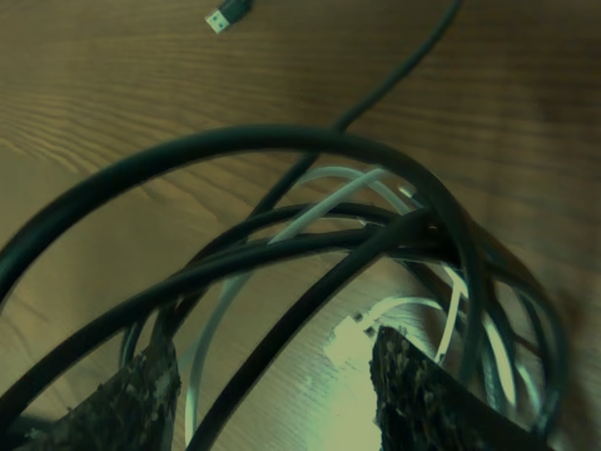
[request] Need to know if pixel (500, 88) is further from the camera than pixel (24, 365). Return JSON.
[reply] {"result": false}
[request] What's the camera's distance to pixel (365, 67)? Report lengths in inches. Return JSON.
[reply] {"result_in": 9.0}
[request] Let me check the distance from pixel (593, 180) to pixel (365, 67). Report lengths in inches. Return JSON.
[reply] {"result_in": 4.7}
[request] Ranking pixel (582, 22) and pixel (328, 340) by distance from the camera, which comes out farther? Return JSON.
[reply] {"result": "pixel (328, 340)"}
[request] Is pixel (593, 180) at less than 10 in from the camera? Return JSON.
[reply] {"result": true}
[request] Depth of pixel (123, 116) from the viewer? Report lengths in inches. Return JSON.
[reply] {"result_in": 14.6}
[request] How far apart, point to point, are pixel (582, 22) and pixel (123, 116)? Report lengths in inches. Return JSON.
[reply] {"result_in": 13.5}
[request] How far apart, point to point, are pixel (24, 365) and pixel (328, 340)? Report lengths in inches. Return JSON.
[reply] {"result_in": 18.6}
